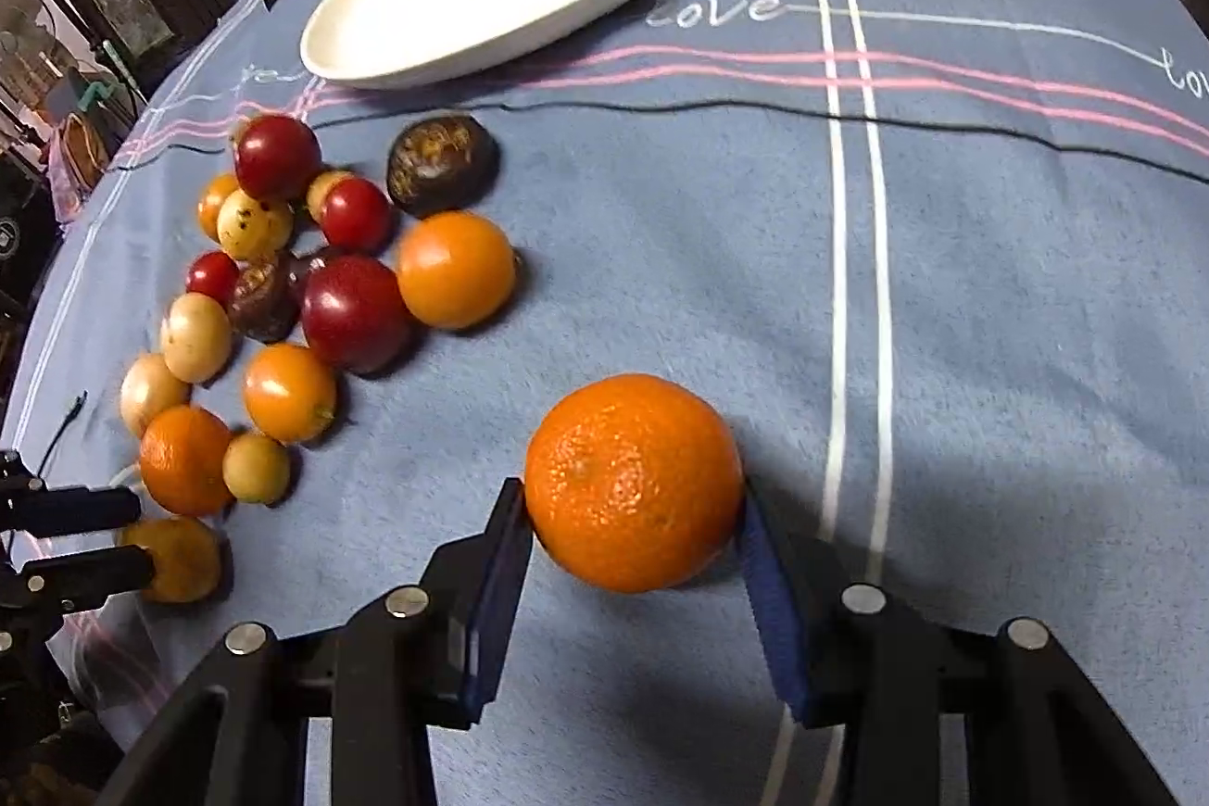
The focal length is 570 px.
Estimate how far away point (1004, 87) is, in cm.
17.0
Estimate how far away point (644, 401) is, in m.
0.11
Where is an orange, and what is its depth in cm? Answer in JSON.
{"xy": [632, 481], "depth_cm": 9.9}
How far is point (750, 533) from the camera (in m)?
0.10
